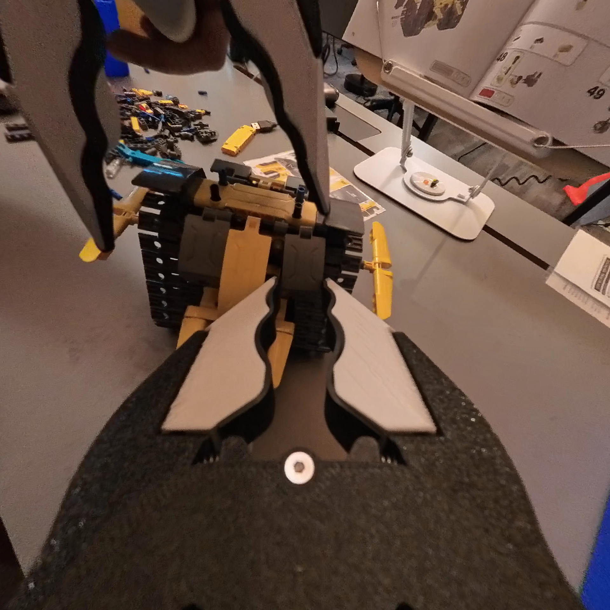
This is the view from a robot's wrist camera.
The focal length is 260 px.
Q: Quick one: depth of the open booklet at x=495, y=49 (cm)?
A: 26.3
Q: The white stand at x=425, y=198 and pixel x=452, y=358: which is further from the camera?
A: white stand at x=425, y=198
Q: At what distance from the camera does the dark grey panel at x=302, y=260 appear (cm)?
A: 14.9
Q: Less than 39 centimetres between the lens and pixel x=169, y=351? (Y/N)
A: Y.
Q: From this vantage point, how far off is pixel x=383, y=44 (cm)?
A: 31.4
Q: Estimate the camera's range to pixel x=50, y=109. Give it in cm.
A: 9.7
Q: What is the depth value of pixel x=535, y=184 (cm)?
A: 235.0
